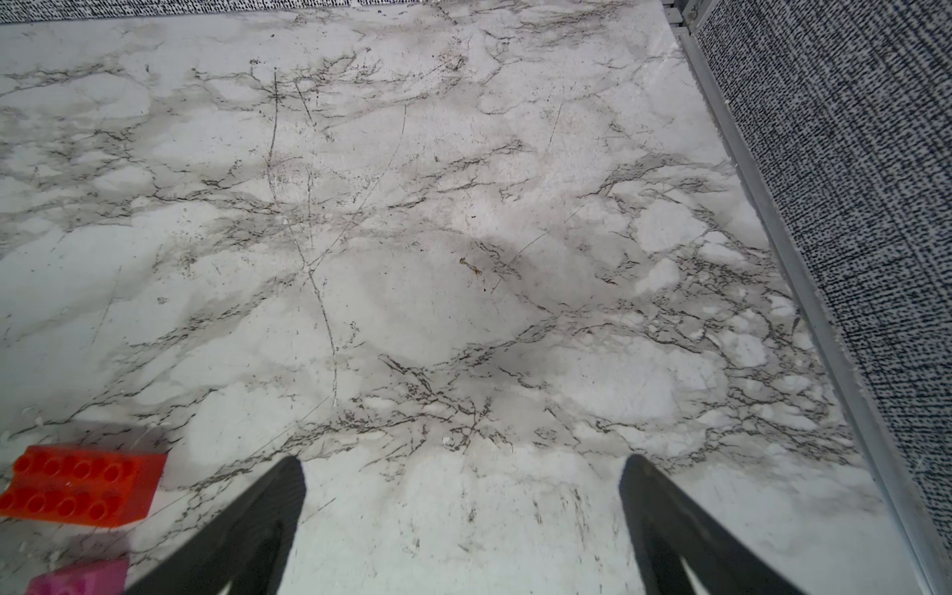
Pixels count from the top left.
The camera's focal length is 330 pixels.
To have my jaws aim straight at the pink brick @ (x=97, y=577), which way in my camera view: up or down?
Down
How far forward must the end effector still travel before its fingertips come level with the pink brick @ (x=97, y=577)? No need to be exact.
About 1 inch
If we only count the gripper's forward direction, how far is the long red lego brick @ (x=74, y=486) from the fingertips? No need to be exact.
About 2 inches
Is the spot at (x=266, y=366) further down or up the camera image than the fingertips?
Up
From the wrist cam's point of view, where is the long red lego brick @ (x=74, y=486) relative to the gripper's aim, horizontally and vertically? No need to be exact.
Left 8 inches and down 3 inches
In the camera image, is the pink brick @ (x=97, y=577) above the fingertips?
No
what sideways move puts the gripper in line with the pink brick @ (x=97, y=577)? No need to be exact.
Left 7 inches
